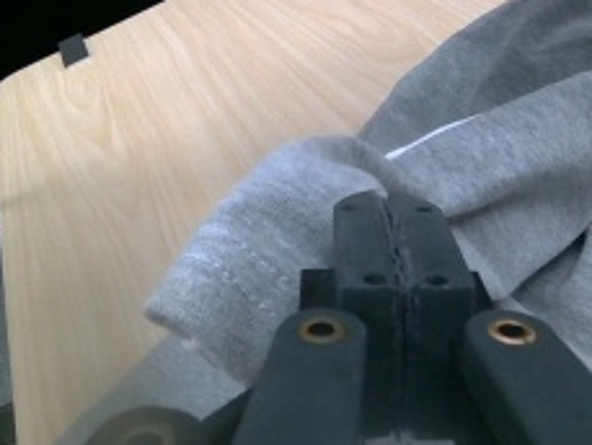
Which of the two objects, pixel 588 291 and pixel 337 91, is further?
pixel 337 91

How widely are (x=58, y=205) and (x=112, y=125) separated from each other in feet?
0.224

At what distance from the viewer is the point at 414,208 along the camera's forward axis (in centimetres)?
11.6

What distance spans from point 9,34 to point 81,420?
1.160 m

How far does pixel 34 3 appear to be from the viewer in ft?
3.739

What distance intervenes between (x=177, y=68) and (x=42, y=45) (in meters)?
0.967

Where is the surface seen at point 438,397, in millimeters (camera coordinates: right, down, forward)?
(21, 26, 84)

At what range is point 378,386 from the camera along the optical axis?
0.275ft

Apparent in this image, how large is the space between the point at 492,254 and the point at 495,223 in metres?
0.010

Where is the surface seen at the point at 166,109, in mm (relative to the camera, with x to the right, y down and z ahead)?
(-81, -71, 359)

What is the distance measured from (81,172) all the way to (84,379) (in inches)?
5.71

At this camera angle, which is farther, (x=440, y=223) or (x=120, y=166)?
(x=120, y=166)

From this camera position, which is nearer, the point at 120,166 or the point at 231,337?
the point at 231,337

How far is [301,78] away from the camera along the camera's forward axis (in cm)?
33.9

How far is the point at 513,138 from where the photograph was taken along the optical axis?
7.09 inches

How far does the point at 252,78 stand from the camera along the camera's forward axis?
35.4 centimetres

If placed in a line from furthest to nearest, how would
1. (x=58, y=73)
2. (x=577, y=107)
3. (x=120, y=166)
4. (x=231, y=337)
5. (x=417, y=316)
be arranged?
(x=58, y=73) > (x=120, y=166) > (x=577, y=107) > (x=231, y=337) > (x=417, y=316)

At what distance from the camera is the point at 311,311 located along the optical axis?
0.251ft

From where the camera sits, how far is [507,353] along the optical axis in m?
0.066

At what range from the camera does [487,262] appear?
0.180 meters

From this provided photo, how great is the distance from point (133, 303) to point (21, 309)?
0.062 metres

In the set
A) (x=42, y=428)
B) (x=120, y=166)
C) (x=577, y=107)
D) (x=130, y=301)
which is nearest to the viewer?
(x=577, y=107)

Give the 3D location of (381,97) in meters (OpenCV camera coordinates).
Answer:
(0.047, -0.069, 0.304)
